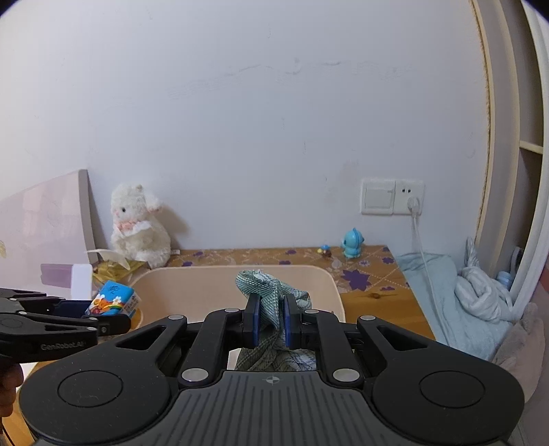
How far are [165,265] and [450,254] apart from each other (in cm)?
82.5

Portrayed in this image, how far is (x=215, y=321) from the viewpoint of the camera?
3.45 inches

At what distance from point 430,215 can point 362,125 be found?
0.31 metres

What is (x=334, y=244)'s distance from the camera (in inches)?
26.16

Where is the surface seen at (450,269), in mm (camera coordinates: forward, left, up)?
(551, -472, -71)

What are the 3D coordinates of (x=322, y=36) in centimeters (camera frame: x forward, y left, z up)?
(43.8, -11.7, 47.0)

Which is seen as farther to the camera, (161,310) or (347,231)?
(347,231)

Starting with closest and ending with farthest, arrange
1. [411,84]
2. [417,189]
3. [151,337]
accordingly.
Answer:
[151,337]
[411,84]
[417,189]

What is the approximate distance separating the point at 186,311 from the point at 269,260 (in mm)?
264

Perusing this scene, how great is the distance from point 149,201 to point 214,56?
387 mm

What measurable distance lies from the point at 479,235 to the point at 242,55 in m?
0.82

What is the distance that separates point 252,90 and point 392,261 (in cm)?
52.3

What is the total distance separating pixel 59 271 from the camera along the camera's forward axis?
68.6 centimetres

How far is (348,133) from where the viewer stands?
53.9cm

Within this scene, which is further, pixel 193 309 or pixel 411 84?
pixel 411 84

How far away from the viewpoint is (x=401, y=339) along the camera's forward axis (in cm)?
7.5

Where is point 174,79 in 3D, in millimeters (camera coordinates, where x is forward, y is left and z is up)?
(508, 238, 403)

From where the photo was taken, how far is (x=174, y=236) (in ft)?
2.30

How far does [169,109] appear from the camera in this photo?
54.4 cm

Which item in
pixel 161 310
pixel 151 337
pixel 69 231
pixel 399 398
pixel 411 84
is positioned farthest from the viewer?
pixel 69 231

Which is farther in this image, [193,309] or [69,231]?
[69,231]

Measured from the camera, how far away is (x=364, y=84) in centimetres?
48.1

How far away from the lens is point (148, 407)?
0.04 metres
